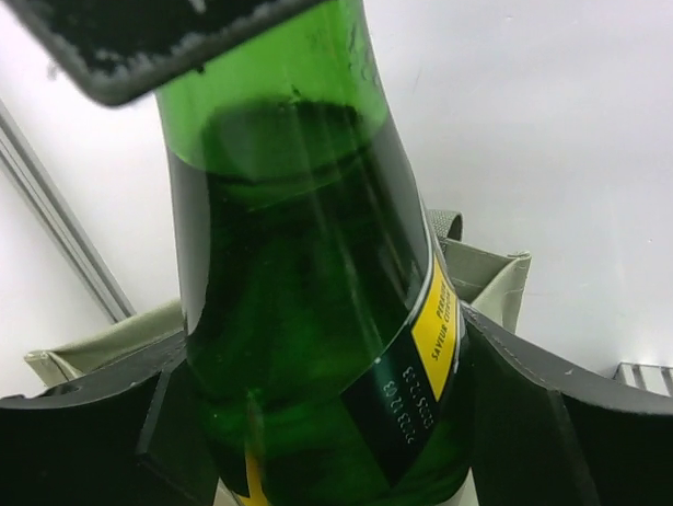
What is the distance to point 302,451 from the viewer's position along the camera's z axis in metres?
0.093

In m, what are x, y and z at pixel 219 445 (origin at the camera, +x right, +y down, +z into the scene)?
(-0.027, 0.044, 0.097)

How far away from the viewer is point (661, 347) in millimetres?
470

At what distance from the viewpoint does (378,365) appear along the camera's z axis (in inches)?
3.62

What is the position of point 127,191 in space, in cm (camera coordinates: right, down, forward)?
(-26.2, -7.7, 53.7)

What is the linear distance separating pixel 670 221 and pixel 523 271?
0.237 metres

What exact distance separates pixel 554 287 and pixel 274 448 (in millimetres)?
437

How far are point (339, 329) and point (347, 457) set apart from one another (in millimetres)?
32

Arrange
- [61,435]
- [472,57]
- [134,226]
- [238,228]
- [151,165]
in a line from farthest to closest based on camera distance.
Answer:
1. [134,226]
2. [151,165]
3. [472,57]
4. [238,228]
5. [61,435]

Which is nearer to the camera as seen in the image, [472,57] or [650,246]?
[472,57]

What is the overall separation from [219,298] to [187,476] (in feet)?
0.150

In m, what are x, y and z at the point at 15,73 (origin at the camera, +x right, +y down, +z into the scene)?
(-0.349, -0.195, 0.467)

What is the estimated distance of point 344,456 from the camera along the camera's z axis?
0.095m

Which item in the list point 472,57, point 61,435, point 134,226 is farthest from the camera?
point 134,226

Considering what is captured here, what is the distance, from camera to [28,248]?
57.1 cm

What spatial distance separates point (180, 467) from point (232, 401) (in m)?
0.020

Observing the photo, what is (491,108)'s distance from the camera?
0.357 meters

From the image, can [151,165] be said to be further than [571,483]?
Yes

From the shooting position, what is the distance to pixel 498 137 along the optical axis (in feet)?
1.215

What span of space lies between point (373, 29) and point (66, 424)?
0.355 meters

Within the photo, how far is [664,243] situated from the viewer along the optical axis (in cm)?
38.9

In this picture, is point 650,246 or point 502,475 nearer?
point 502,475

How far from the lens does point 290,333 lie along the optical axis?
3.33 inches
